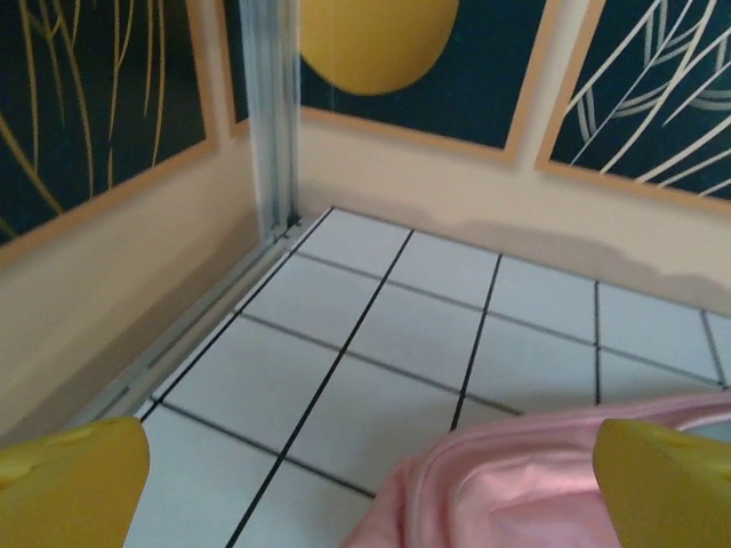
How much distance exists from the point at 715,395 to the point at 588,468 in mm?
124

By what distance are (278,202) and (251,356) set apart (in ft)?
0.754

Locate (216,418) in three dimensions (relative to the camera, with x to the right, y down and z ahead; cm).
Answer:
(-10.2, 9.9, 31.3)

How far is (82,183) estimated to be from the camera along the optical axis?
0.305 metres

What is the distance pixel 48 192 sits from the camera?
284mm

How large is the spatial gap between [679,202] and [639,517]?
40.4cm

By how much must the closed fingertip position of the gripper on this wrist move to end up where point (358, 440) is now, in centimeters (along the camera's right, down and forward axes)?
(-0.5, 7.8, 21.5)

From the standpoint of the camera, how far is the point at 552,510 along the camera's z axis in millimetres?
231

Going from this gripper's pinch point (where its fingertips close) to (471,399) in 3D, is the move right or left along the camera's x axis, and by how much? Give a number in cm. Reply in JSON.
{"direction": "right", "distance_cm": 8.0}

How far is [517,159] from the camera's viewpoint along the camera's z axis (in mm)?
426

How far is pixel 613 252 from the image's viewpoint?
442 millimetres

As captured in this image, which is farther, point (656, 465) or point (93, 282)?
point (93, 282)

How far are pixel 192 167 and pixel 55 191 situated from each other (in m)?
0.129

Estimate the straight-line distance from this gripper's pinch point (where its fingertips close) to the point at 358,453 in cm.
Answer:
22.3

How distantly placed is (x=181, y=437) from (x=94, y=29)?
0.881 feet

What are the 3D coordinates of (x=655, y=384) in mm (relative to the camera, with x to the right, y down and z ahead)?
(238, 88, 365)

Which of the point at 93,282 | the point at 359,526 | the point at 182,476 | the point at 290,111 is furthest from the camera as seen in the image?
the point at 290,111

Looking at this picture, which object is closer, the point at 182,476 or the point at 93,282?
the point at 182,476

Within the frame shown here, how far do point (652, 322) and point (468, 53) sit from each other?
0.301 metres

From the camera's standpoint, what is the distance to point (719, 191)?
0.379 meters

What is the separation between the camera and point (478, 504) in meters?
0.226

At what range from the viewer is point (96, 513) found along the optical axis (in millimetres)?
77

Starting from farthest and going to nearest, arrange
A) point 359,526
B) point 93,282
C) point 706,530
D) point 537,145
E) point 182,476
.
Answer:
point 537,145
point 93,282
point 182,476
point 359,526
point 706,530

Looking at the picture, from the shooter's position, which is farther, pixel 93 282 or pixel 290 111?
pixel 290 111

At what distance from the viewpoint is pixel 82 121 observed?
0.293 meters

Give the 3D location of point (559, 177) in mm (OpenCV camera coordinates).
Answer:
(184, -93, 422)

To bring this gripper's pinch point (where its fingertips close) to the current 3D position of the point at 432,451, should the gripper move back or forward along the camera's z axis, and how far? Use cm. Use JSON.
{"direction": "forward", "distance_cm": 15.8}
